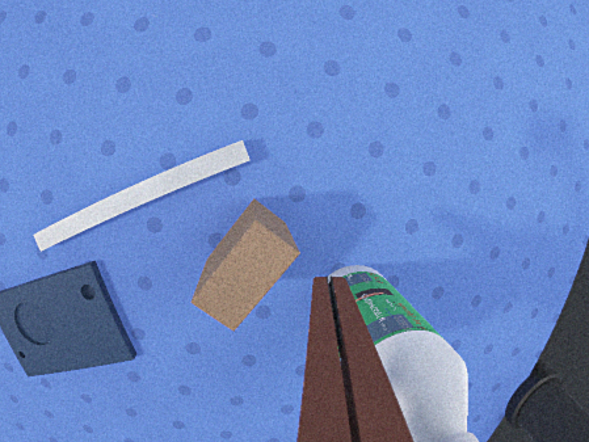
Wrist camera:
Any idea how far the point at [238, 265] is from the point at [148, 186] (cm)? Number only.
9.7
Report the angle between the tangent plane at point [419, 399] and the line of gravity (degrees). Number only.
30
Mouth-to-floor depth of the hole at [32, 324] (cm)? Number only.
0.4
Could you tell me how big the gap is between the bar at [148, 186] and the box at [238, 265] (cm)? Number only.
2.7
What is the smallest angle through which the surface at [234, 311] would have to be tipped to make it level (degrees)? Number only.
0
